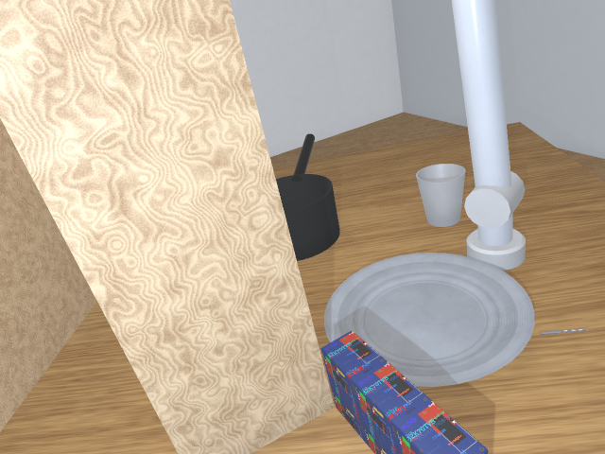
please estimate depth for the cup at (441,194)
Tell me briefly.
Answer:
Roughly 731 millimetres.
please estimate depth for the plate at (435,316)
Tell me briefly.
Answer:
Roughly 574 millimetres.
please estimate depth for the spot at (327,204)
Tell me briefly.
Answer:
Roughly 763 millimetres.
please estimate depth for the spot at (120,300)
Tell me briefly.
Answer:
Roughly 345 millimetres.
